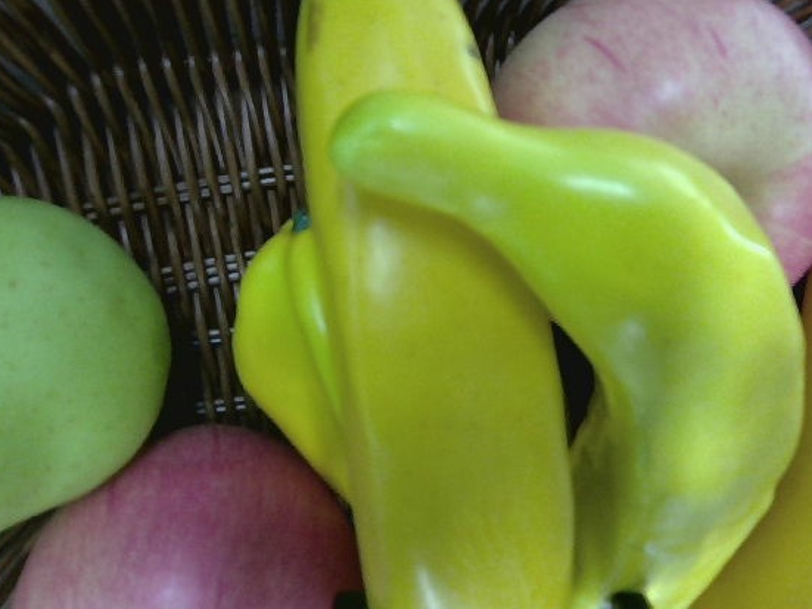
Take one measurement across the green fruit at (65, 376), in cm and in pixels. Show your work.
Actual size ≈ 6.2 cm
Endpoints: (65, 210), (65, 503)
Apparent size = 503 - 210 = 293 px
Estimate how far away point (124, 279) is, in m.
0.15
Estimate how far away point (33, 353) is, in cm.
12.8
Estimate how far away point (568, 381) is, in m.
0.11
